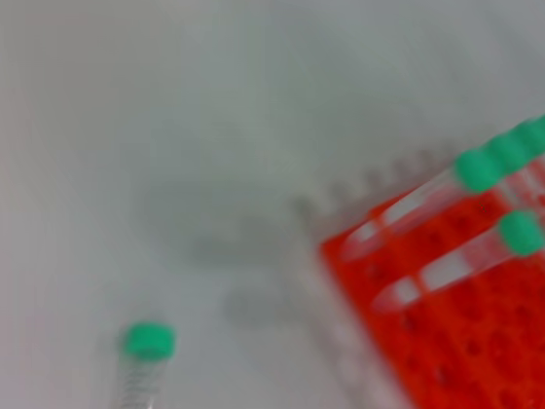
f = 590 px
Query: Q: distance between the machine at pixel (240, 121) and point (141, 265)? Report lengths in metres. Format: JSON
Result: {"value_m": null}
